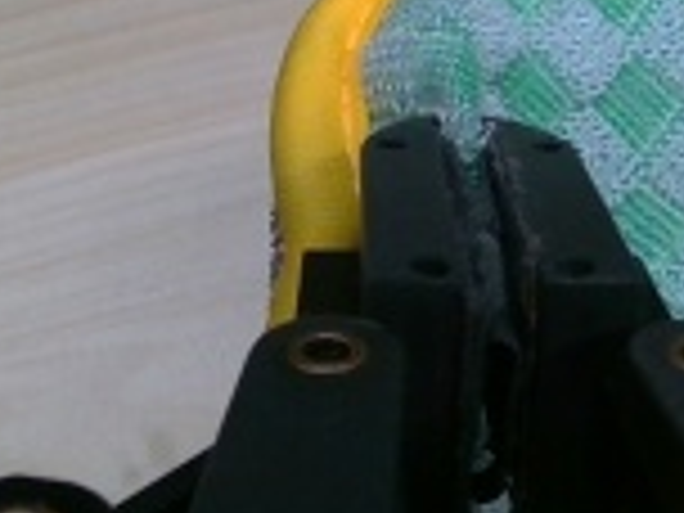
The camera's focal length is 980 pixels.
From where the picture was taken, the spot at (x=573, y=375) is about 3 in away.
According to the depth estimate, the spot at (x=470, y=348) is 3 in from the camera.
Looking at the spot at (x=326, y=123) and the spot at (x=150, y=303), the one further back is the spot at (x=150, y=303).
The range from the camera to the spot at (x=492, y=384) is 3 in.
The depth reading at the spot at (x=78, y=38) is 11 in.
